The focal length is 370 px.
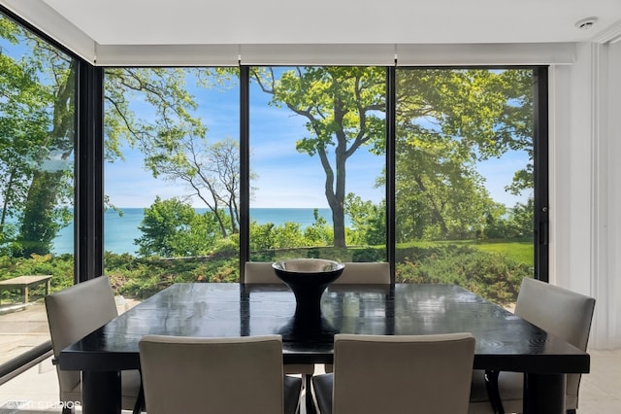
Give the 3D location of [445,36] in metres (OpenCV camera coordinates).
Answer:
(1.03, -1.30, 2.79)

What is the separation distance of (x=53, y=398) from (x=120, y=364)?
5.03 ft

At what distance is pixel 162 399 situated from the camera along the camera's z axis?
1001mm

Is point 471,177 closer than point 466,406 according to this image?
No

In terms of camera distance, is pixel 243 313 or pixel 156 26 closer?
pixel 243 313

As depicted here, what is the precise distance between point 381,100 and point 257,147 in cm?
117

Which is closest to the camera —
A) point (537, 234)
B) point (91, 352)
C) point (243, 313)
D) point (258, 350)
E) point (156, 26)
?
point (258, 350)

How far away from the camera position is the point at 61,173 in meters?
2.93

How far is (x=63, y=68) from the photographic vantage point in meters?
2.96

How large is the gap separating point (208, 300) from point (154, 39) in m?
2.16

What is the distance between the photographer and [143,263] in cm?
334

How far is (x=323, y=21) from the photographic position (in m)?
2.57

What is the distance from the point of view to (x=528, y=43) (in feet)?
9.88

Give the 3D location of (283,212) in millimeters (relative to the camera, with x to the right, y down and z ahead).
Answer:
(-239, 48, 3287)

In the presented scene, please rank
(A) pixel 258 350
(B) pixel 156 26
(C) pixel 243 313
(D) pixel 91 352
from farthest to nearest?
(B) pixel 156 26, (C) pixel 243 313, (D) pixel 91 352, (A) pixel 258 350

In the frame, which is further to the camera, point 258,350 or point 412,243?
point 412,243

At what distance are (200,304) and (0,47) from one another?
7.09 feet

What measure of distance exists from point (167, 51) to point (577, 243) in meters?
3.76

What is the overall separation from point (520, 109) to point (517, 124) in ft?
0.46

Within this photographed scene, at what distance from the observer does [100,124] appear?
10.8 ft

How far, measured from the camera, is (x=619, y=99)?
292 centimetres

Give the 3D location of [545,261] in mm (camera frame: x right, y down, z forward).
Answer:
(2041, 476, 3188)

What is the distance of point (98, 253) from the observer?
3311mm
